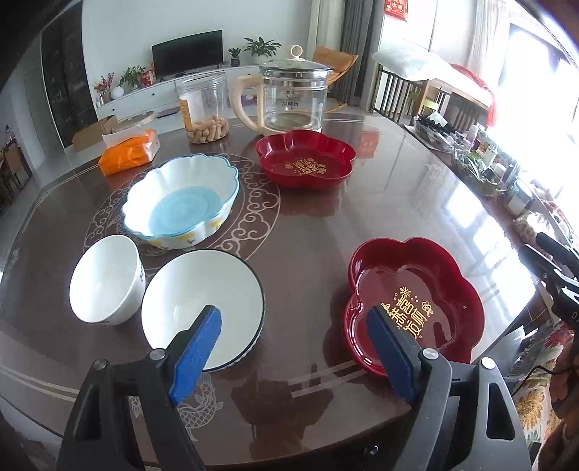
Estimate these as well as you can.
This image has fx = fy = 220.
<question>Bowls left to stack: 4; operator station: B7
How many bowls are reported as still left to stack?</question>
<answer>4 bowls</answer>
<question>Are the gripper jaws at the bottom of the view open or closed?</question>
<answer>The gripper jaws are open.</answer>
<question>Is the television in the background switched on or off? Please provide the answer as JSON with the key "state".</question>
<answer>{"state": "off"}</answer>
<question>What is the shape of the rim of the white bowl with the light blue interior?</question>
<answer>The rim of the bowl is round with a wavy, scalloped edge.</answer>
<question>how far away is the small white bowl located at (x=107, y=280) from the camera in this shot</question>
<answer>~20.5 cm</answer>
<question>Does the brown table located at (x=318, y=232) or the plastic jar located at (x=204, y=108) sit farther from the camera?</question>
<answer>the plastic jar</answer>
